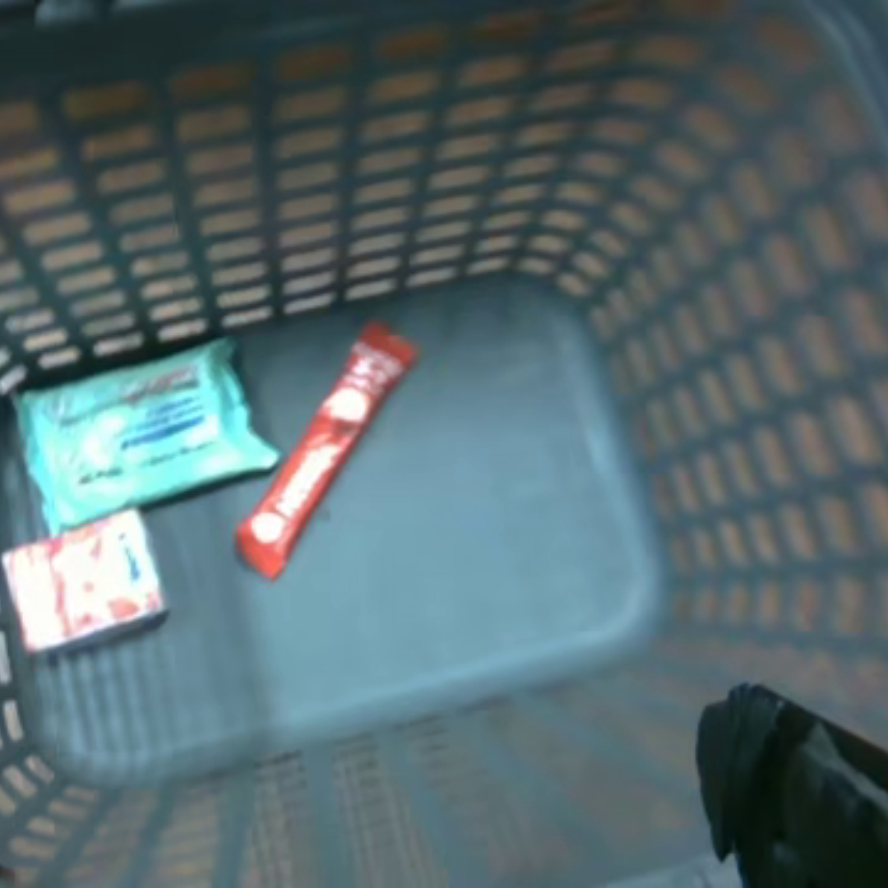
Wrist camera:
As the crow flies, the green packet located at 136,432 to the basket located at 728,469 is 301 mm.
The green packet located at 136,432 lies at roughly 435 mm from the camera.
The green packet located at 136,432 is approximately 74 mm in width.
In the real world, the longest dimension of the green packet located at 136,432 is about 121 mm.
